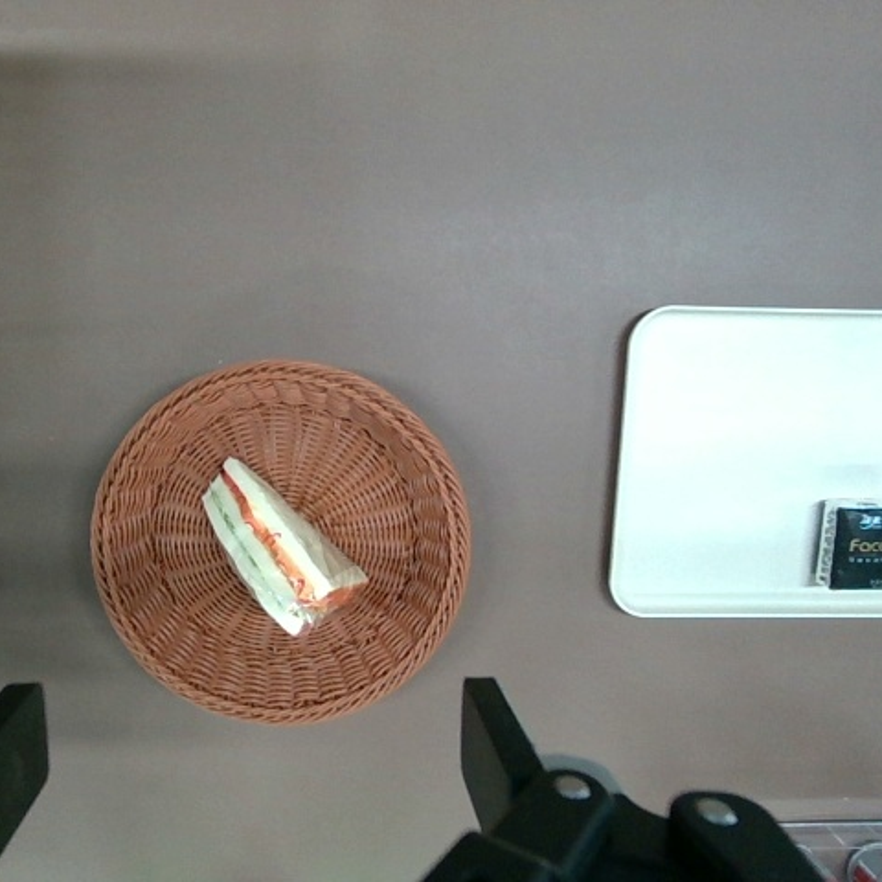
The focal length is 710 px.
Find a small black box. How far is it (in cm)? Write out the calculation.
Position in the image: (862, 544)
Opposite edges: (853, 590), (861, 502)
Size in the image = √((861 - 853)² + (590 - 502)²) = 88 px
True size ≈ 7.6 cm
Distance from the camera = focal length × true size / size in the image = 710 × 7.6 / 88 = 61.3 cm
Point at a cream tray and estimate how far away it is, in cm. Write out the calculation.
Position in the image: (712, 460)
Opposite edges: (768, 309), (768, 616)
Size in the image = 616 - 309 = 307 px
True size ≈ 26.7 cm
Distance from the camera = focal length × true size / size in the image = 710 × 26.7 / 307 = 61.7 cm
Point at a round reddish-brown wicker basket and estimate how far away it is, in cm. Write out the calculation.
Position in the image: (149, 607)
Opposite edges: (90, 542), (469, 542)
Size in the image = 469 - 90 = 379 px
True size ≈ 29.1 cm
Distance from the camera = focal length × true size / size in the image = 710 × 29.1 / 379 = 54.5 cm
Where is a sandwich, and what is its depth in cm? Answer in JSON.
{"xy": [283, 548], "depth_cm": 50.4}
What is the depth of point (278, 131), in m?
0.552
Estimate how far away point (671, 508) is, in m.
0.607
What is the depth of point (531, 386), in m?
0.589
